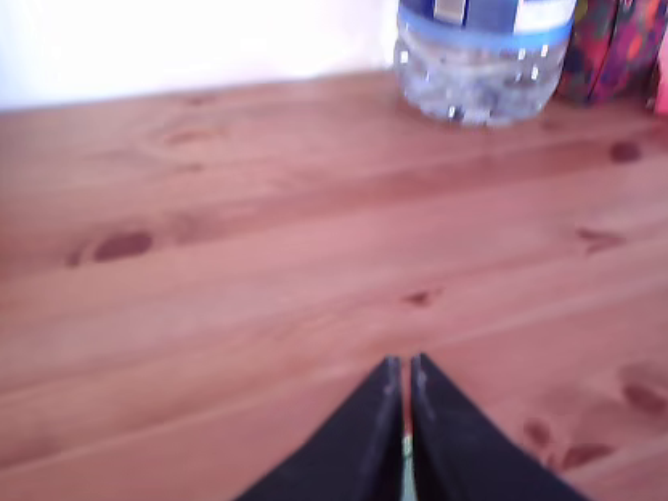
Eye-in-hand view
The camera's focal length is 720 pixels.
Q: whether the spot at pixel column 477, row 394 is farther from the viewer than the spot at pixel column 530, row 291
(Y/N)
A: N
Q: Measure the spot at pixel column 530, row 291 to the spot at pixel column 469, row 354, straight line. [m] Digits only.
A: 0.073
Q: Give me the direct distance from the spot at pixel column 594, row 376 to the spot at pixel column 477, row 394. [m] Digits only.
A: 0.069
Q: Check if the spot at pixel column 594, row 376 is closer to camera than the spot at pixel column 569, row 214. (Y/N)
A: Y
Q: What's the range from the camera to the spot at pixel column 45, row 435 in m? Digits only.
A: 0.355
Q: Compared with the spot at pixel column 561, row 124, is the spot at pixel column 469, row 354 closer to the camera? (Y/N)
A: Y
Q: How far does the spot at pixel column 569, row 214 sit from the spot at pixel column 561, row 124 in m? Digits only.
A: 0.151
